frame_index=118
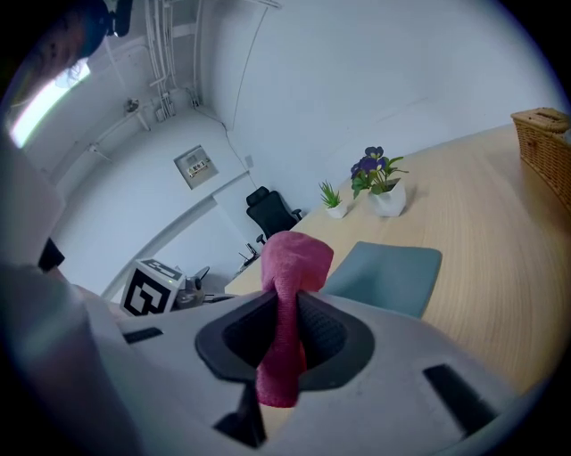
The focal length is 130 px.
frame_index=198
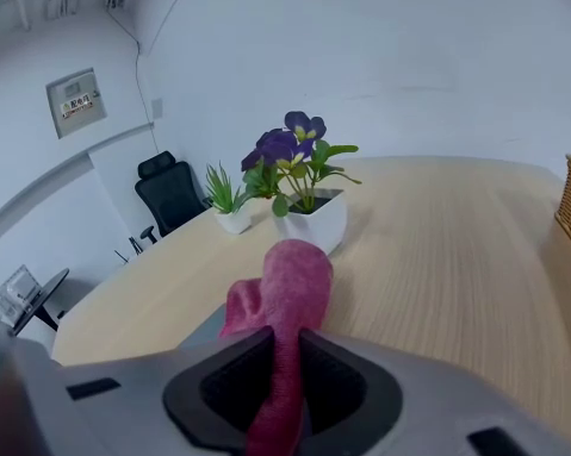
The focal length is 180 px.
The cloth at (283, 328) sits 0.09 metres from the camera.
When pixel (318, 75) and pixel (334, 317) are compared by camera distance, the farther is pixel (318, 75).
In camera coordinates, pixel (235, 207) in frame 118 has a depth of 2.01 metres.
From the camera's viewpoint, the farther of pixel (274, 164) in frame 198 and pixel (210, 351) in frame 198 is pixel (274, 164) in frame 198.
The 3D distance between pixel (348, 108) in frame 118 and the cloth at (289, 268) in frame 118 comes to 0.97 metres.
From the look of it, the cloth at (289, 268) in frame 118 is 0.11 metres from the camera.
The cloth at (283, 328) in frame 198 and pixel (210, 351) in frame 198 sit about 0.04 metres from each other.
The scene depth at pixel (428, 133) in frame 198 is 0.48 metres.
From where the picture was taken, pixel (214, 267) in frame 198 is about 0.26 metres away.
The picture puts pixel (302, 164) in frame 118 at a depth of 1.25 metres.
